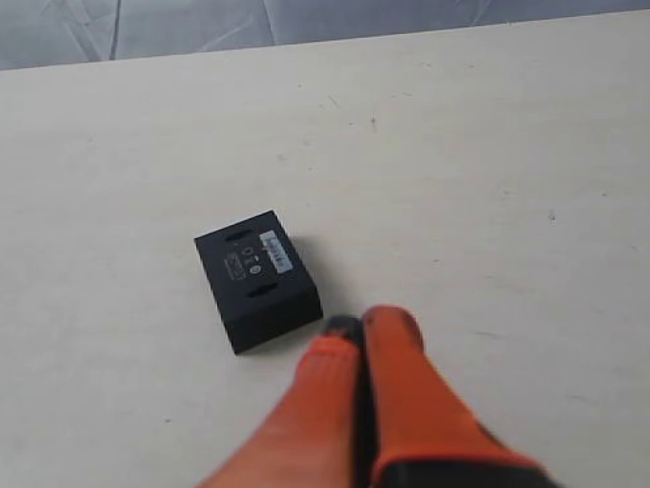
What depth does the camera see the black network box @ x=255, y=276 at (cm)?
37.3 centimetres.
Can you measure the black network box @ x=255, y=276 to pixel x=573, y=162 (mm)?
237 millimetres.
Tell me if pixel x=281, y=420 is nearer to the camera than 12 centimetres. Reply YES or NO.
YES.
